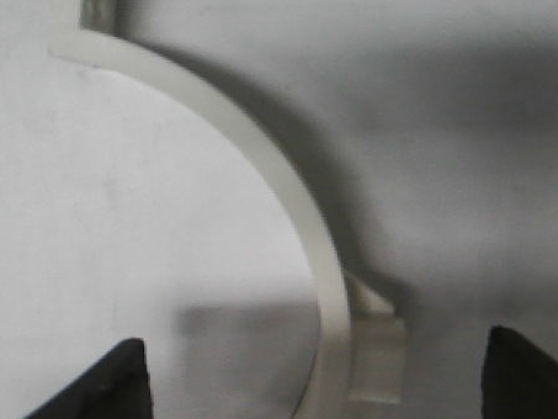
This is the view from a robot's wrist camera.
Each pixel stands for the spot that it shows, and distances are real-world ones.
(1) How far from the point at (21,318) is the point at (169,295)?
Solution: Approximately 3.4 cm.
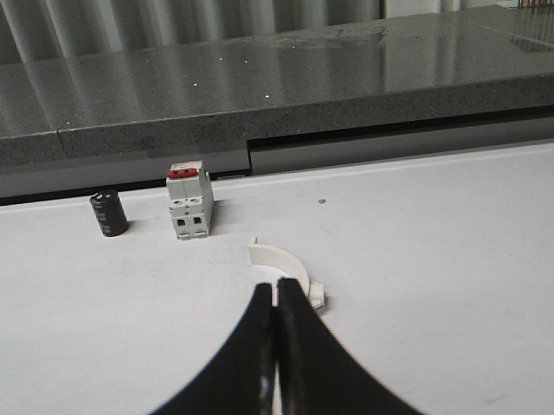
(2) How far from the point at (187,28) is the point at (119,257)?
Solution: Approximately 78.0 cm.
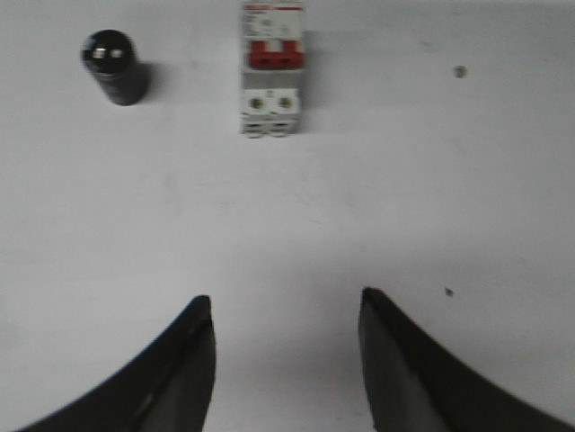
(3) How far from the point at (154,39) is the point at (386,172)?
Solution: Approximately 18.9 cm.
